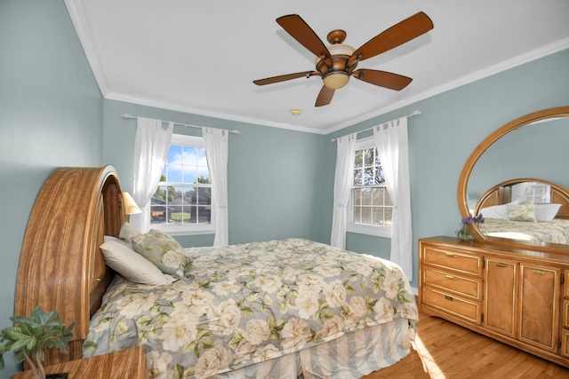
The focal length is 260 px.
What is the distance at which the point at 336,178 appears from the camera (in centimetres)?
469

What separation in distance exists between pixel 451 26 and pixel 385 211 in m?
2.56

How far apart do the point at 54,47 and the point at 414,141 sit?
3.74m

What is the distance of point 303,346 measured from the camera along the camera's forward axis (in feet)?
5.51

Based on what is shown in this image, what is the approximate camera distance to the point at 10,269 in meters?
1.05

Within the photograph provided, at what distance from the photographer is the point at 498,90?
2.72 m

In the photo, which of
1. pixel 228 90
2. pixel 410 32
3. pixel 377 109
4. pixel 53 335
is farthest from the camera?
pixel 377 109

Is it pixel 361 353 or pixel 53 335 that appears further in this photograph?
pixel 361 353

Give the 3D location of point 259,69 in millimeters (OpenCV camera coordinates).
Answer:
(-272, -1290, 2768)

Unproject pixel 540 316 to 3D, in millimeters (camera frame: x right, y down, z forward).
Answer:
(2035, 1012, 2051)

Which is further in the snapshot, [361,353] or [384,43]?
[361,353]

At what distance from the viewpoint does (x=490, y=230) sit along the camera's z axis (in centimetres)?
276

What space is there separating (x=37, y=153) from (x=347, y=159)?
397cm

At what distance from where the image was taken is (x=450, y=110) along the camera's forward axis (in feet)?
10.3

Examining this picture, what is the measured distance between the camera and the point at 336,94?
3.39 metres

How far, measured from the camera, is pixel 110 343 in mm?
1245

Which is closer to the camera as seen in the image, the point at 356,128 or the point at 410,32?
the point at 410,32

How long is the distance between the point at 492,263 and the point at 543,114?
1456 mm

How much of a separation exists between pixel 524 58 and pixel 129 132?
466 centimetres

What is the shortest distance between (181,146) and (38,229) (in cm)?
304

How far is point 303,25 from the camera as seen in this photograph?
1.51 metres

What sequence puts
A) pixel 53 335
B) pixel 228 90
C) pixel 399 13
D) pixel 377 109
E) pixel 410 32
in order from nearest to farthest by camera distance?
pixel 53 335 → pixel 410 32 → pixel 399 13 → pixel 228 90 → pixel 377 109

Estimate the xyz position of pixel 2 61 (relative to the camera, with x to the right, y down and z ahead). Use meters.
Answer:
(-1.13, -0.51, 1.03)
